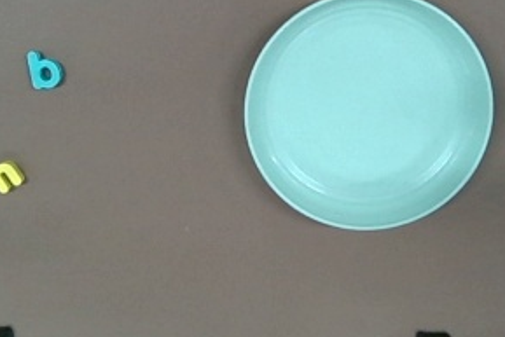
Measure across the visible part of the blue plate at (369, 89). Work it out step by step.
Actual span ≈ 19.7 cm
Edges: (245, 110), (491, 110)
Apparent span = 491 - 245 = 246 px
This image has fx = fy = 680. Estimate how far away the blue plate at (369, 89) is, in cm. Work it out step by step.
Depth = focal length · actual span / apparent span = 680 · 19.7 / 246 = 54.5 cm
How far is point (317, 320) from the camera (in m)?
0.612
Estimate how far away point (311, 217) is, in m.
0.565
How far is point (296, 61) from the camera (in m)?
0.552
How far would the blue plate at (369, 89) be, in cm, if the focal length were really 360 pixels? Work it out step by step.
Depth = focal length · actual span / apparent span = 360 · 19.7 / 246 = 28.8 cm
